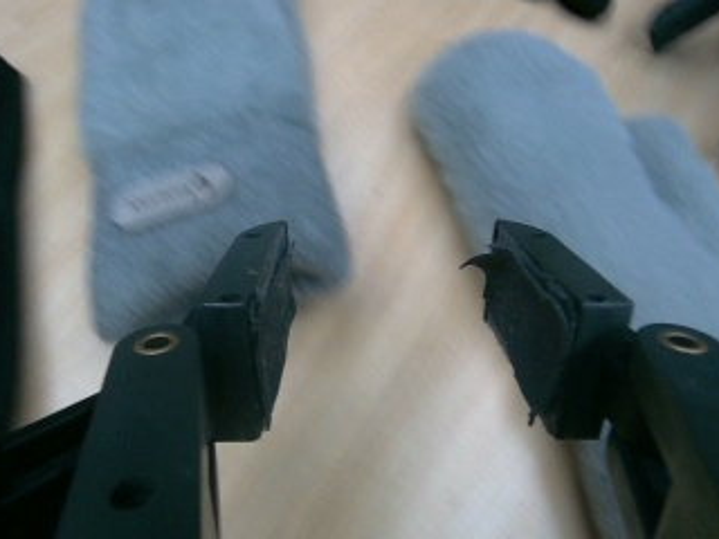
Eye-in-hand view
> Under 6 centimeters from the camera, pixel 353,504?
no
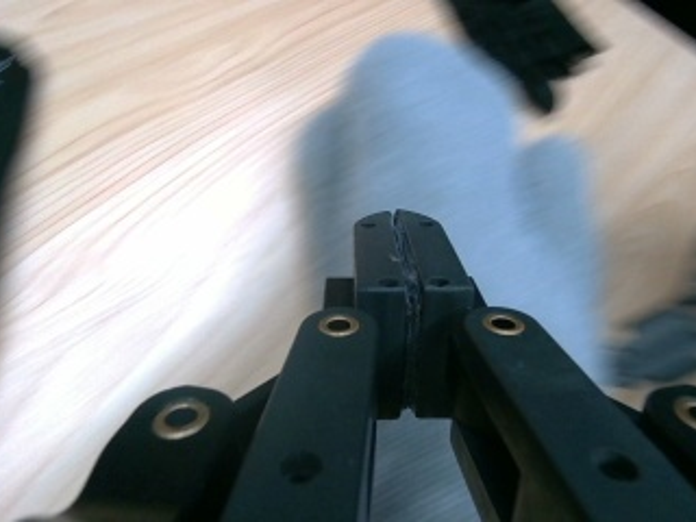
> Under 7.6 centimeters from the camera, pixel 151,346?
no
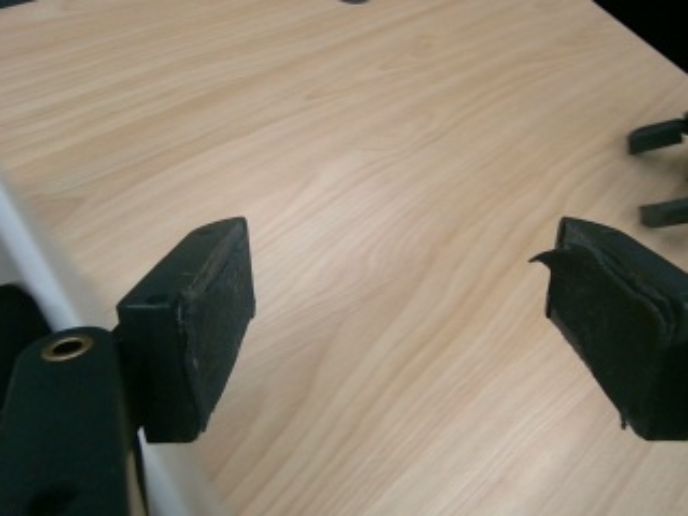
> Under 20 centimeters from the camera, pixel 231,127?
no
